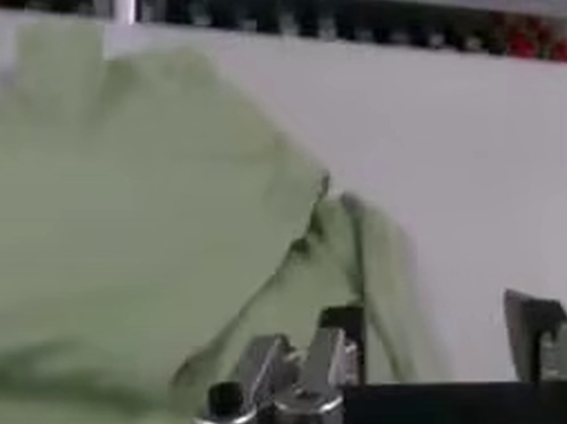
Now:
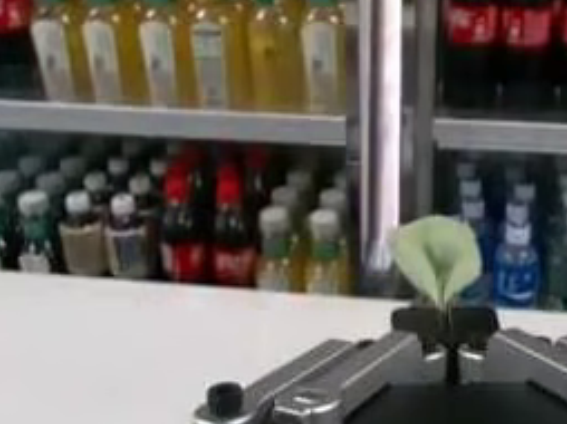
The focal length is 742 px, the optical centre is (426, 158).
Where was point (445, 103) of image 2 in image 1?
out of view
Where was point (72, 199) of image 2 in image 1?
out of view
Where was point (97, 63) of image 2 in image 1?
out of view
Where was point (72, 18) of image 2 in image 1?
out of view
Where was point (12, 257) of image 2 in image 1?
out of view
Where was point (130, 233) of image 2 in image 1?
out of view
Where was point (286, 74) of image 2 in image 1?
out of view
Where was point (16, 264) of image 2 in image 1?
out of view
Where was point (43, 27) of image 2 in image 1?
out of view
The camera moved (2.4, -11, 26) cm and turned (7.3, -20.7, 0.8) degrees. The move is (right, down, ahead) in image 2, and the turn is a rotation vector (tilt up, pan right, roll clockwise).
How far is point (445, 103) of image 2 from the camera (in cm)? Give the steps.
In image 1: out of view, so can't triangulate
Depth by eye ≈ 95.1 cm
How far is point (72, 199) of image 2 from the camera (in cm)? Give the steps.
In image 1: out of view, so can't triangulate
Depth by eye ≈ 104.0 cm
